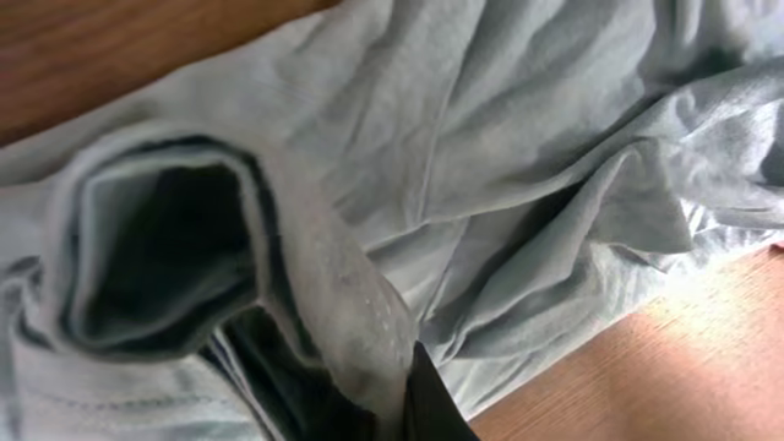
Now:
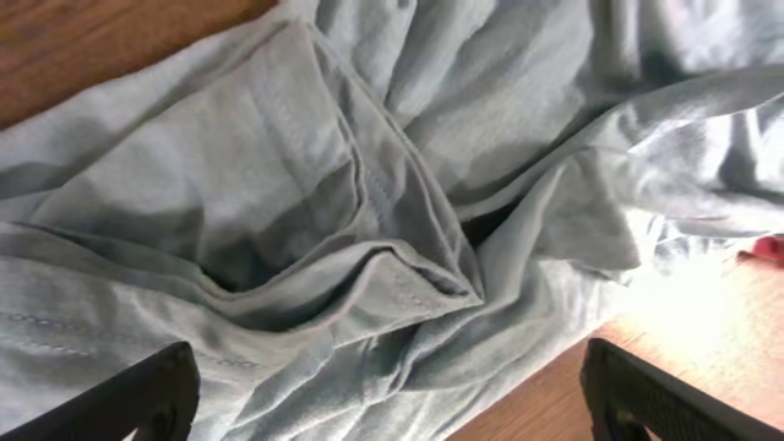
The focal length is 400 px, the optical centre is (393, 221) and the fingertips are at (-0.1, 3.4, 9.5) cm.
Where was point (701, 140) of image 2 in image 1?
[745, 135]
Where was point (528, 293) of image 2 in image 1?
[580, 271]
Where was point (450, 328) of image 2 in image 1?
[505, 304]
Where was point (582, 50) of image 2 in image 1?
[645, 42]
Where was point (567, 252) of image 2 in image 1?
[615, 236]
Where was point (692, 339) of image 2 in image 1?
[721, 329]
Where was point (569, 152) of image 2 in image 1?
[627, 139]
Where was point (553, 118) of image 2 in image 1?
[613, 104]
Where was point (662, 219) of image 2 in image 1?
[702, 210]
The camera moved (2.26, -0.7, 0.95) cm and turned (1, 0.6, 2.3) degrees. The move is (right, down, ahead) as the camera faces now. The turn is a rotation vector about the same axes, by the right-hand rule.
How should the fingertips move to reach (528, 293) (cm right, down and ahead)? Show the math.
Same point in image 1: (580, 271)
Lens distortion: small
Corrected for the turn = (580, 271) rotated by (-1, -0.6, -2.3) degrees = (577, 270)
Shift in x = 577 − 528 = 49 px
Pixels from centre = 577 − 393 = 184 px
Depth = (focal length × move right − pixels from centre × move ahead) ÷ shift = (400 × 2.26 − 184 × 0.95) ÷ 49 = (904 − 174.8) ÷ 49 = 729.2 ÷ 49 = 14.9 cm
Right of the camera = (x − centre x) × depth ÷ focal length = (528 − 393) × 14.9 ÷ 400 = 5.0 cm
Down from the camera = (y − centre y) × depth ÷ focal length = (293 − 221) × 14.9 ÷ 400 = 2.7 cm
Offset = (right, down, depth) − fingertips = (5.0, 2.7, 14.9) − (-0.1, 3.4, 9.5) = (5.1, -0.7, 5.4) cm
Between the fingers? no
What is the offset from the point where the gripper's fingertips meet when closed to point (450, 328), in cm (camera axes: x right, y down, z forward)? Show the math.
Same point in image 1: (505, 304)
Lens distortion: small
Corrected for the turn = (505, 304) rotated by (-1, -0.6, -2.3) degrees = (504, 307)
Shift in x = 504 − 450 = 54 px
Pixels from centre = 504 − 393 = 111 px
Depth = (focal length × move right − pixels from centre × move ahead) ÷ shift = (400 × 2.26 − 111 × 0.95) ÷ 54 = (904 − 105.45) ÷ 54 = 798.55 ÷ 54 = 14.8 cm
Right of the camera = (x − centre x) × depth ÷ focal length = (450 − 393) × 14.8 ÷ 400 = 2.1 cm
Down from the camera = (y − centre y) × depth ÷ focal length = (328 − 221) × 14.8 ÷ 400 = 4.0 cm
Offset = (right, down, depth) − fingertips = (2.1, 4.0, 14.8) − (-0.1, 3.4, 9.5) = (2.2, 0.6, 5.3) cm
Between the fingers? no
